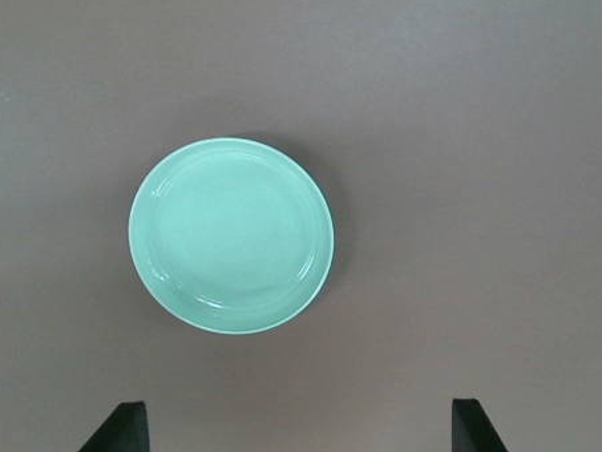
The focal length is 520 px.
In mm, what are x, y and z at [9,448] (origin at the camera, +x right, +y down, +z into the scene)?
(-333, 256, 610)

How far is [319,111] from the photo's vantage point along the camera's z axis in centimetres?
48.9

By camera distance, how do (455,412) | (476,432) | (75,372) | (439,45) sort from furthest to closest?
(75,372) > (439,45) > (455,412) > (476,432)

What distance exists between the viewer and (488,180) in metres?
0.495

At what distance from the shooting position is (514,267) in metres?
0.517

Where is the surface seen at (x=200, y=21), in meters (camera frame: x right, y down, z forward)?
(-0.092, -0.187, 0.476)

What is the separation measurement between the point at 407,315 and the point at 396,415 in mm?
122

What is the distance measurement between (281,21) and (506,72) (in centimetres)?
21.5

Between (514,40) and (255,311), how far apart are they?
0.364 m

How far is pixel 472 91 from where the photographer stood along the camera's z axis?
47.5 cm

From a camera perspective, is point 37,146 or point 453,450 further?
point 37,146

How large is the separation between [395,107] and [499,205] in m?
0.143

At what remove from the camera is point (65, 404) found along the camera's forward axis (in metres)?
0.590

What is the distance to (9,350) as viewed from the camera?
0.577 meters

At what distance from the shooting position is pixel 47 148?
515 mm

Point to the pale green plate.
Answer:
(233, 235)

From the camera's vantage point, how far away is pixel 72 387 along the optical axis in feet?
1.917

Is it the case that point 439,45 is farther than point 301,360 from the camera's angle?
No
